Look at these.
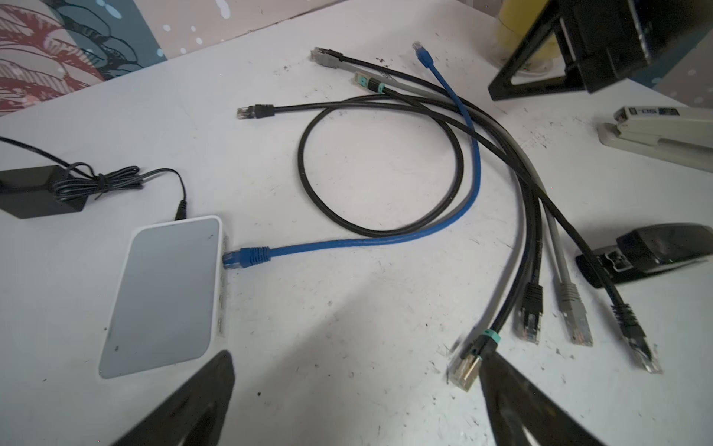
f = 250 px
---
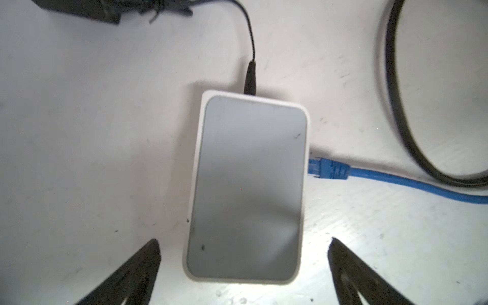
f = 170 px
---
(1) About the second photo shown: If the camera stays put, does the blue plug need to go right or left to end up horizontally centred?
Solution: left
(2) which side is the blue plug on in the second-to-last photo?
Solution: left
